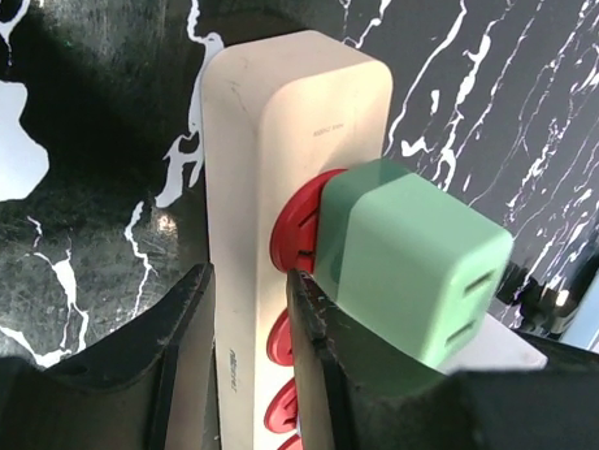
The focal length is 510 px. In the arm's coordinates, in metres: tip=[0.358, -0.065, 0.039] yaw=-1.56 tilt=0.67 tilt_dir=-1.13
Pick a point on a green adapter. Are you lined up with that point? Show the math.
Green adapter: pixel (409, 260)
Spot straight below the gripper: (246, 274)
Gap right in the image ~ 0.018 m
Gap up in the image ~ 0.025 m
Image right, in the arm's axes = (cos(yaw), sin(yaw)) = (cos(-1.56), sin(-1.56)) = (0.011, -1.000)
Image up, in the arm's axes = (-sin(yaw), cos(yaw)) = (1.000, 0.011)
Move = gap right * image right + gap up * image up = 0.018 * (0.011, -1.000) + 0.025 * (1.000, 0.011) = (0.025, -0.018) m
Target = tip + move = (0.358, -0.065) + (0.025, -0.018) = (0.383, -0.083) m
Length of the move = sqrt(0.025**2 + (-0.018)**2) = 0.031 m
Lined up (within 0.02 m)? 0.031 >= 0.02, so no
